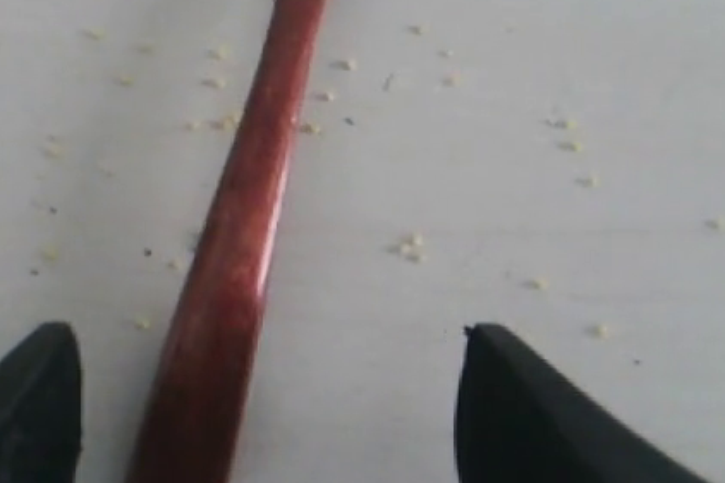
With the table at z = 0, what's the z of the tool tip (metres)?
0.03 metres

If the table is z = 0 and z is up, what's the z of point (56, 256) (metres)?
0.00 metres

